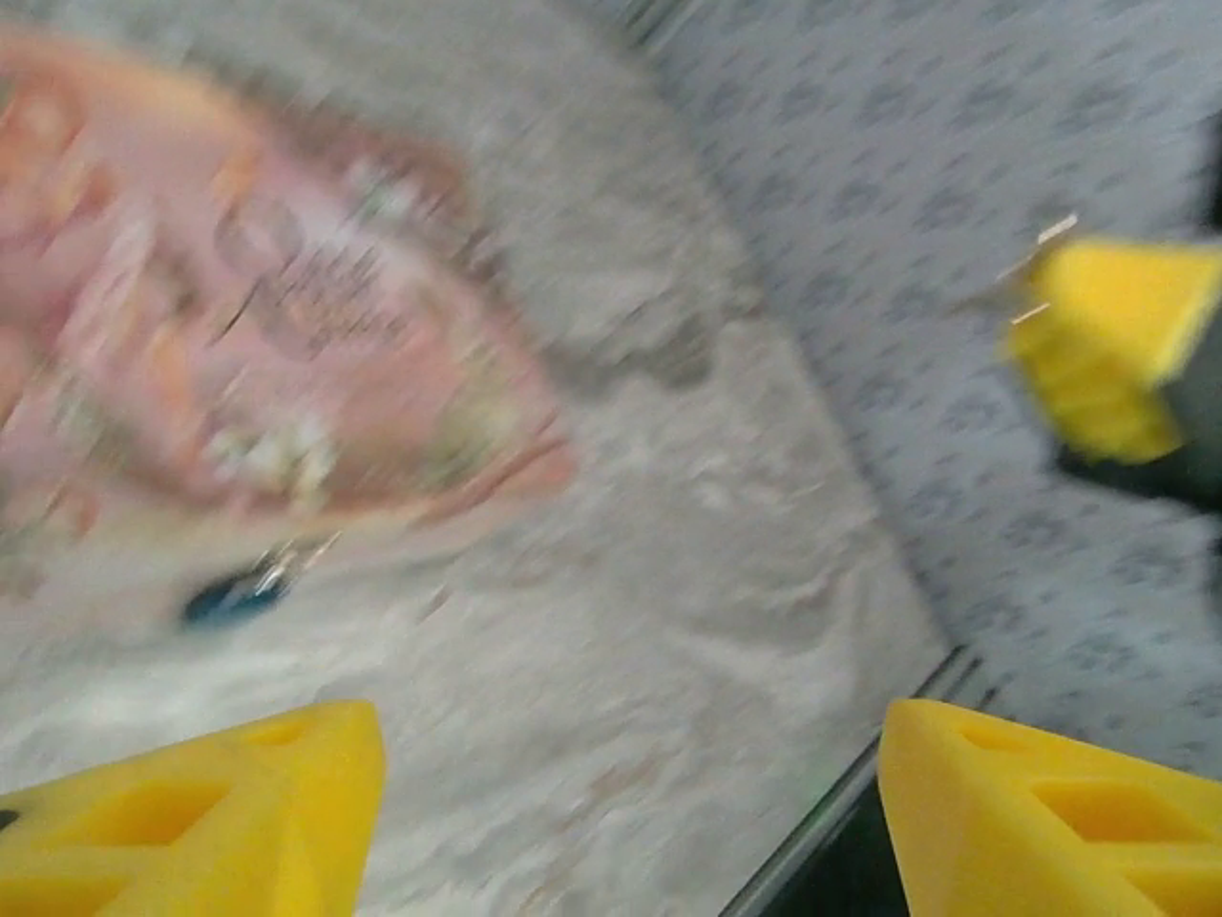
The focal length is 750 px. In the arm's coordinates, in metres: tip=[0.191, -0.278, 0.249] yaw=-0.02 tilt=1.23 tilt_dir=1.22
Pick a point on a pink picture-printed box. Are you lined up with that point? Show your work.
Pink picture-printed box: pixel (264, 344)
Going straight down, the gripper lands at: (138, 912)
Error right in the picture ≈ -0.039 m, after correcting for the viewing angle (in raw pixels, the point is right of the landing spot)
Error up in the picture ≈ 0.151 m
Picture right, in the arm's axes = (cos(yaw), sin(yaw)) = (cos(-0.02), sin(-0.02)) = (1.000, -0.020)
Picture up, in the arm's axes = (-sin(yaw), cos(yaw)) = (0.020, 1.000)
Move = error right * picture right + error up * picture up = -0.039 * (1.000, -0.020) + 0.151 * (0.020, 1.000) = (-0.036, 0.152) m
Goal = tip + move = (0.191, -0.278) + (-0.036, 0.152) = (0.155, -0.126) m
Distance to move = sqrt((-0.036)^2 + 0.152^2) = 0.156 m
Lined up (within 0.02 m)? 0.156 >= 0.02, so no
